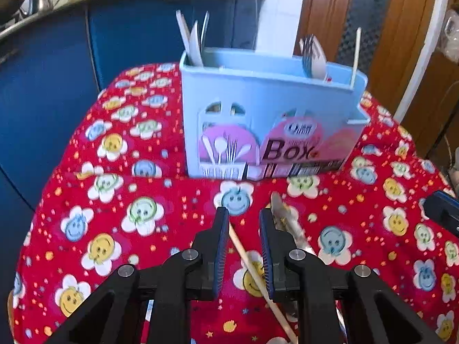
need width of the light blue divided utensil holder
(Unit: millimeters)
122 mm
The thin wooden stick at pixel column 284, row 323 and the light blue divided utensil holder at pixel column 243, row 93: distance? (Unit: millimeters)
171 mm
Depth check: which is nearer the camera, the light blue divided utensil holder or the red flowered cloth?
the light blue divided utensil holder
